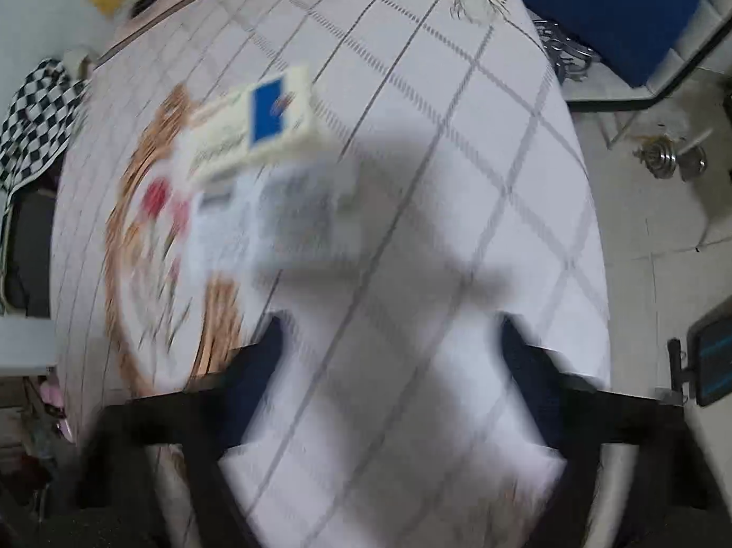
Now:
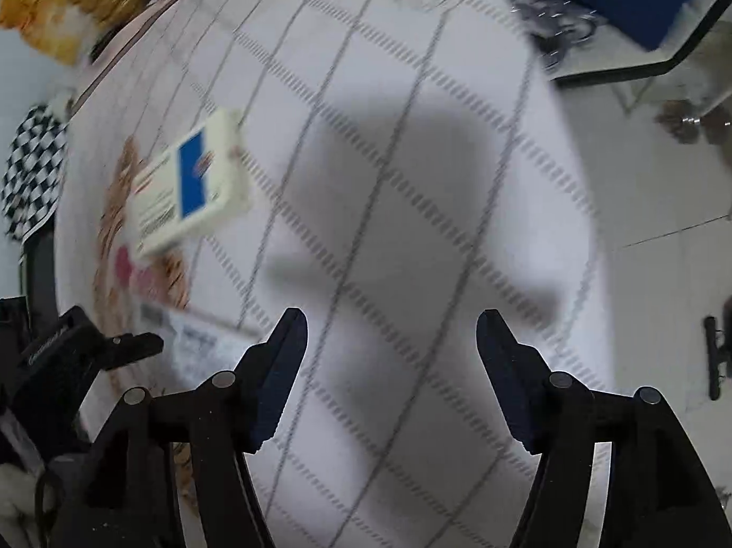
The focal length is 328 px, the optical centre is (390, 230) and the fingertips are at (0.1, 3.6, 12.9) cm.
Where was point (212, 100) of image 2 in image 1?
[283, 59]
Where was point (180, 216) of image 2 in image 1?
[249, 145]
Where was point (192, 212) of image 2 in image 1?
[263, 142]
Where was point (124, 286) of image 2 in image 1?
[151, 220]
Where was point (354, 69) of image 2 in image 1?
[419, 55]
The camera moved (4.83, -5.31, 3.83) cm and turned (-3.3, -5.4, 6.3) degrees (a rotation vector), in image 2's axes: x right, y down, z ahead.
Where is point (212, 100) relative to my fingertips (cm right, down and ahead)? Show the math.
In image 1: (283, 59)
Lens distortion: too large to triangulate
Depth ~ 20.3 cm
Right of the camera ~ -13.2 cm
Down from the camera ~ -9.7 cm
From the fingertips = (right, down, depth) - fingertips = (-13.2, -9.7, 20.3) - (0.1, 3.6, 12.9) = (-13.3, -13.3, 7.4) cm
Is that point where the fingertips would close? no
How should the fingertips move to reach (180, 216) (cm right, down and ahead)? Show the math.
In image 1: (249, 145)
Lens distortion: too large to triangulate
Depth ~ 19.0 cm
Right of the camera ~ -14.3 cm
Down from the camera ~ -1.0 cm
From the fingertips = (right, down, depth) - fingertips = (-14.3, -1.0, 19.0) - (0.1, 3.6, 12.9) = (-14.4, -4.6, 6.1) cm
Is that point where the fingertips would close? no
